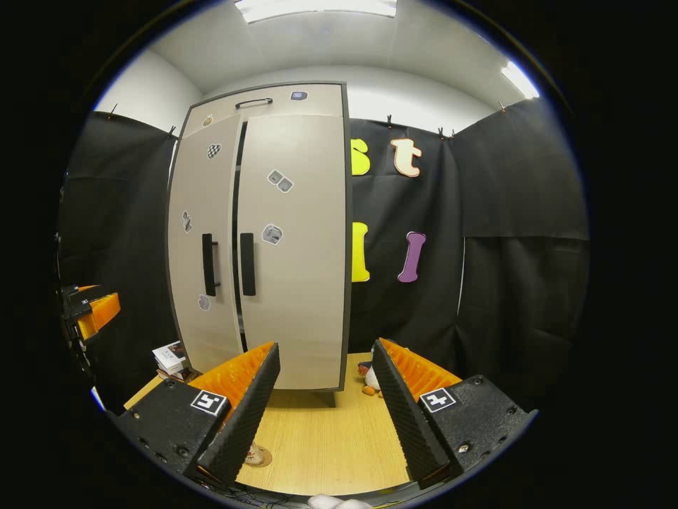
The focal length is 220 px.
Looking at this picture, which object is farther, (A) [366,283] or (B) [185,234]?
(A) [366,283]

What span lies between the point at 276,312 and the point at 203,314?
0.199 metres

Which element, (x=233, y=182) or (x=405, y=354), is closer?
(x=405, y=354)

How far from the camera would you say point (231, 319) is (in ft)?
1.386

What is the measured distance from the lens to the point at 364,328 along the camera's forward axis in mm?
1040

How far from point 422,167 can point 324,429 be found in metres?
1.378

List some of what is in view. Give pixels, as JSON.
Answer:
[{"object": "wooden desk", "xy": [326, 438]}]

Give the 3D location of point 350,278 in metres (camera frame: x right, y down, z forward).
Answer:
(0.026, 0.061, 0.473)

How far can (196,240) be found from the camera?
421 millimetres

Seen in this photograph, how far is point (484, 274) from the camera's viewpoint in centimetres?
93.9

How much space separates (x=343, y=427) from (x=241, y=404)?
59.5cm

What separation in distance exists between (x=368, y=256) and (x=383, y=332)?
1.547 ft

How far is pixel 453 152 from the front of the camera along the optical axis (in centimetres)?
104.1

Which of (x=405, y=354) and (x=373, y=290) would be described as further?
(x=373, y=290)

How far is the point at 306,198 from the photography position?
0.432 m

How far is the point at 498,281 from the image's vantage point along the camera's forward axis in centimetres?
83.9

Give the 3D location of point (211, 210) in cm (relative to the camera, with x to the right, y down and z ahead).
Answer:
(-28.3, -12.1, 41.0)

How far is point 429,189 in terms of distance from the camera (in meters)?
1.039
